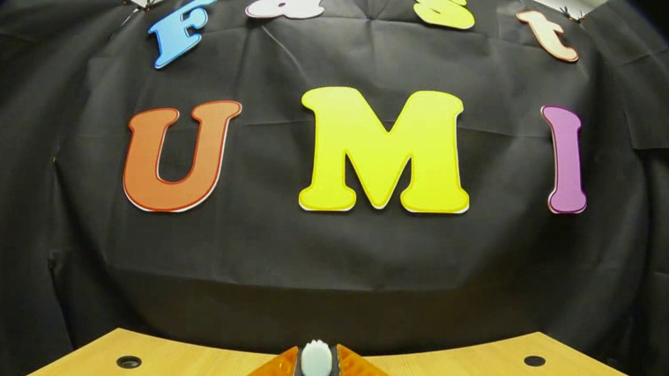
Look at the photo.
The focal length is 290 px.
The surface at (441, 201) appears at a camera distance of 499 mm.
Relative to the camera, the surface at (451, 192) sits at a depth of 504 mm.
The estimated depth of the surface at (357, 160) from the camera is 520 mm.
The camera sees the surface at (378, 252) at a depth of 477 mm.
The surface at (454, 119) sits 543 mm from the camera.
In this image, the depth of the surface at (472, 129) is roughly 538 mm.
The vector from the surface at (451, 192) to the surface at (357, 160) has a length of 191 mm.
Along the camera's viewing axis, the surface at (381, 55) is 593 mm out.
